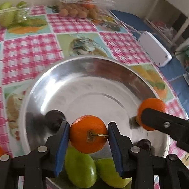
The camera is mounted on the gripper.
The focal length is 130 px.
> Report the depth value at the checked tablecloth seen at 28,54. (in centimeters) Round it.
Around 22 cm.
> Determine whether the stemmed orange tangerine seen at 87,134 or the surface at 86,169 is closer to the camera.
That would be the stemmed orange tangerine seen at 87,134.
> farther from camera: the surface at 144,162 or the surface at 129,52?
The surface at 129,52 is deeper.
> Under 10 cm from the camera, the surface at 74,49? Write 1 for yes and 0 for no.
0
